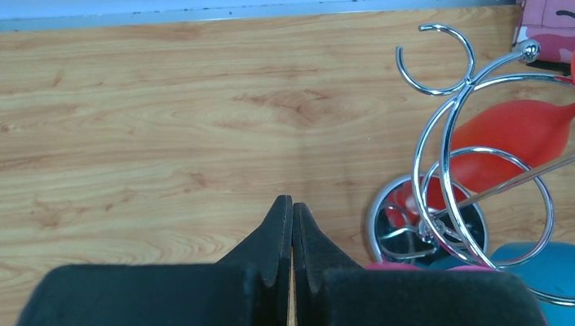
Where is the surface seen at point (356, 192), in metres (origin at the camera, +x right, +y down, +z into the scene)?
(0.086, 0.037, 0.439)

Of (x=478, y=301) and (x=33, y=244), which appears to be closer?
(x=478, y=301)

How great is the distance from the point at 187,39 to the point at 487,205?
46.1cm

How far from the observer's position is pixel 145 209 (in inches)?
16.89

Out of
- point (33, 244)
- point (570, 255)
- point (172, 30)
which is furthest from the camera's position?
point (172, 30)

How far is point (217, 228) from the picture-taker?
42.3 centimetres

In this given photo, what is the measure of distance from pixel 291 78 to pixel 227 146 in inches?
5.11

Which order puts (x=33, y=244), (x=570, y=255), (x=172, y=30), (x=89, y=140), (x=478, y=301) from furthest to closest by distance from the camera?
(x=172, y=30) → (x=89, y=140) → (x=33, y=244) → (x=570, y=255) → (x=478, y=301)

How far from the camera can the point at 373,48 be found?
0.503 m

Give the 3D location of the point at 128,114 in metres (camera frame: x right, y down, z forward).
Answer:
(-0.210, -0.064, 0.467)

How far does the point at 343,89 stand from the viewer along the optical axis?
1.581 feet

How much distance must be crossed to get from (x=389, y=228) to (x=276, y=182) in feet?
0.479

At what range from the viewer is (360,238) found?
422 mm

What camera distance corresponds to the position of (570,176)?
17.65 inches

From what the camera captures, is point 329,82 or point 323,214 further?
point 329,82

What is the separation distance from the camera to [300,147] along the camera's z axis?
1.496 ft

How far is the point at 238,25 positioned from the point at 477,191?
0.383 meters

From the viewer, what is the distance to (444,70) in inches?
19.44

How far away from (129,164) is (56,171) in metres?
0.090

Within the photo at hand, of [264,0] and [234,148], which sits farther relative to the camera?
[264,0]

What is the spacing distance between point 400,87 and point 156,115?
1.091ft

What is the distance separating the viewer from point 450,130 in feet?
0.631

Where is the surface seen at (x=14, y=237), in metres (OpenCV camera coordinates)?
(-0.324, 0.088, 0.417)
